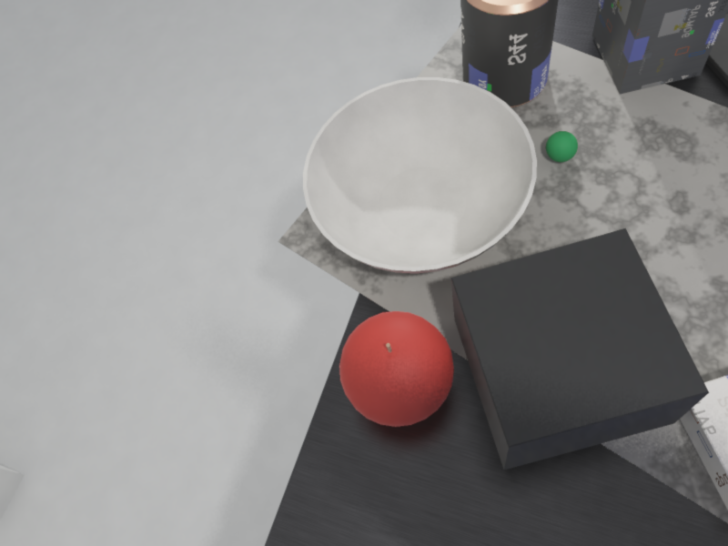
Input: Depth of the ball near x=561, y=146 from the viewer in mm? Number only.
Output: 508
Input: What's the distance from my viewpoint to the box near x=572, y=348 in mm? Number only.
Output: 382
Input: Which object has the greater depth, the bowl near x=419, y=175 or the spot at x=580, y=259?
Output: bowl near x=419, y=175
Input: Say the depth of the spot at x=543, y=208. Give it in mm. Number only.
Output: 512
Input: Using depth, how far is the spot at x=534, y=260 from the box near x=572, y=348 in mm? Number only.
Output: 62
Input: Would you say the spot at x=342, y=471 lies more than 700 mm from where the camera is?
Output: no
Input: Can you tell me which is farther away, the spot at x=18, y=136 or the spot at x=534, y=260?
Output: spot at x=18, y=136
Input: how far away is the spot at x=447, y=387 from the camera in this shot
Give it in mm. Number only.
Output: 418
